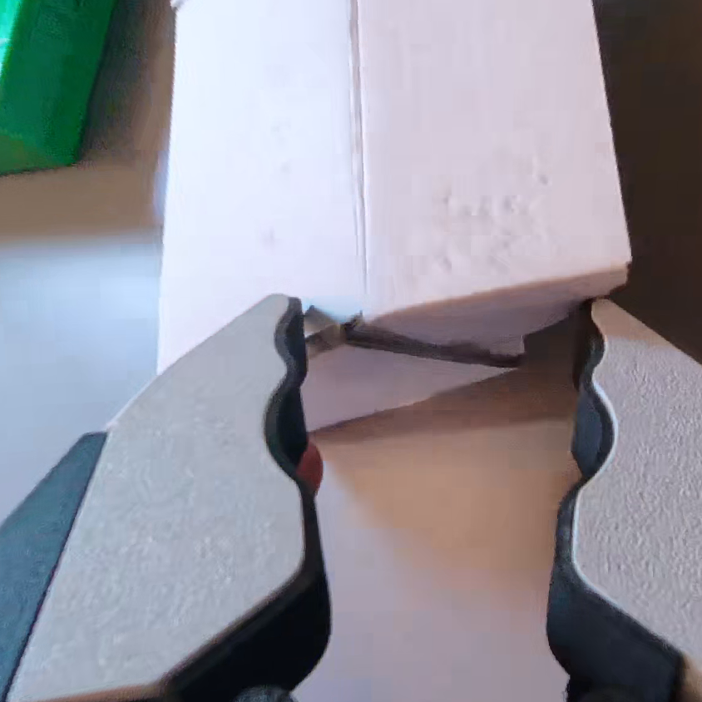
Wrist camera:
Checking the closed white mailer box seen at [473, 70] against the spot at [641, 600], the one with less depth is the spot at [641, 600].
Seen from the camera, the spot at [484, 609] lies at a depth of 19 centimetres.
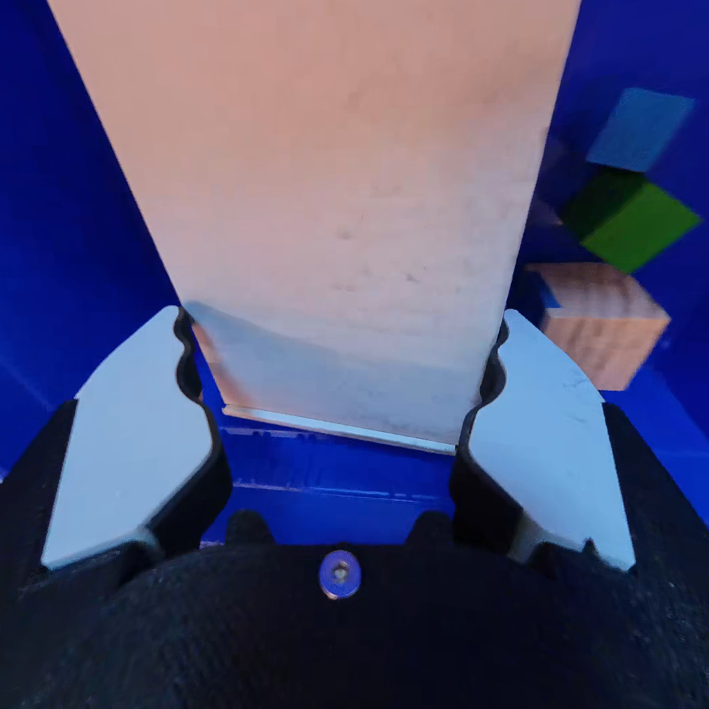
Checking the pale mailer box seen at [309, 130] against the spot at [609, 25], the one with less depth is the pale mailer box seen at [309, 130].
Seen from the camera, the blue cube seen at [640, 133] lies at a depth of 11 centimetres.
